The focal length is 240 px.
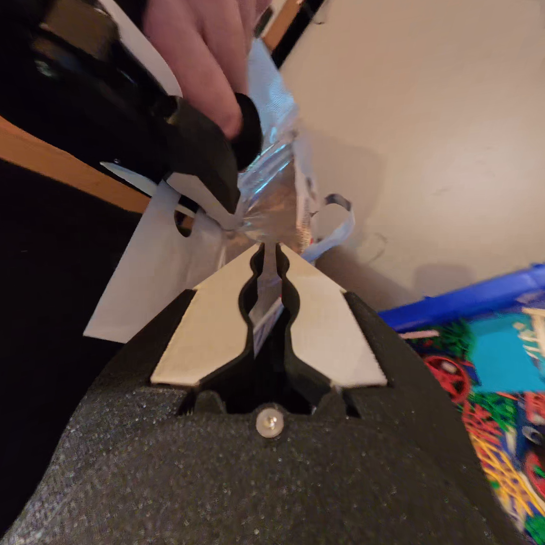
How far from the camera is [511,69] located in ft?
0.809

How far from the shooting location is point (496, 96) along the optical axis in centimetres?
25.1

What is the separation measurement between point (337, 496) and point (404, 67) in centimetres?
47.4

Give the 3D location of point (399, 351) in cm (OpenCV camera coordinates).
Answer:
(3.9, 2.4, 7.2)

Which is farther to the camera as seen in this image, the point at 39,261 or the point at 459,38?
the point at 459,38

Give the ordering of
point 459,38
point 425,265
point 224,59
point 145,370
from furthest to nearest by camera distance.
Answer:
point 459,38
point 425,265
point 224,59
point 145,370

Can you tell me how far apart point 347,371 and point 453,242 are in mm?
262

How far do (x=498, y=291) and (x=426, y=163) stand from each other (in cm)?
18.2

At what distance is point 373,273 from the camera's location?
30.8 centimetres

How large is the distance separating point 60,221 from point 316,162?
0.373 metres

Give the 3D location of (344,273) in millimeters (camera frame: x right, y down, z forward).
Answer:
(103, 1, 336)

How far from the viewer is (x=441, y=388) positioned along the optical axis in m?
0.063

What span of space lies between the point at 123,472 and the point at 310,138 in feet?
1.646

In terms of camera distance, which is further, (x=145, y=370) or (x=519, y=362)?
(x=519, y=362)

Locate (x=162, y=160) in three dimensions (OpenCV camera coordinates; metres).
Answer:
(-0.042, -0.044, 0.092)

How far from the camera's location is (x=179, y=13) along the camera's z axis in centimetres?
7.6

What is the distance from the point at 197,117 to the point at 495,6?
1.379ft

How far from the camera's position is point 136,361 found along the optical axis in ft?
0.223

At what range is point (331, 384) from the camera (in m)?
0.064

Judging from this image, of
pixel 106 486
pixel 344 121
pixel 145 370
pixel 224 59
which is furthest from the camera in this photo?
pixel 344 121

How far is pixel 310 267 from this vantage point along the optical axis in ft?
0.362

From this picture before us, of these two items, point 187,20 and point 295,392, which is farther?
point 295,392

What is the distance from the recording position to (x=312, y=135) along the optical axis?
44.0cm
